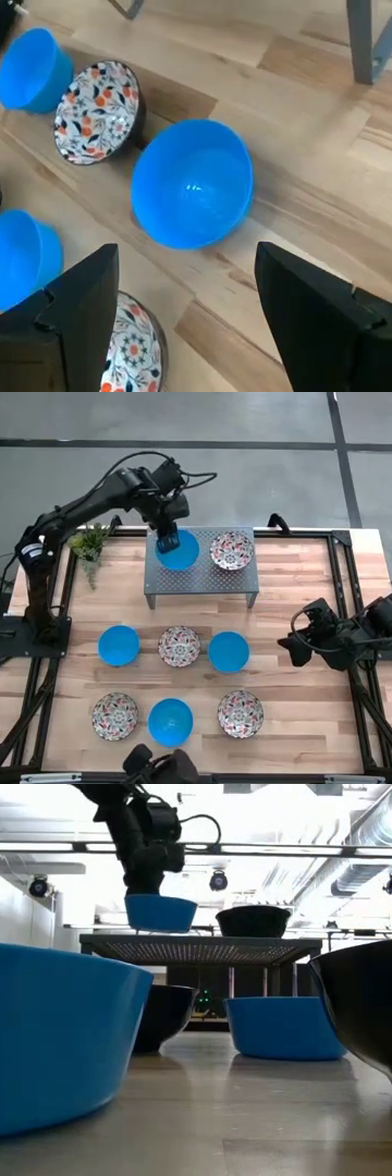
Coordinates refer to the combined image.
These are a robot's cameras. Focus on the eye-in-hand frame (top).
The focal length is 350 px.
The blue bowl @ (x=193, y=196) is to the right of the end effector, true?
yes
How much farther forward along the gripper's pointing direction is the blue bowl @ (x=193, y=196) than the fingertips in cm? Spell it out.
twenty-four centimetres
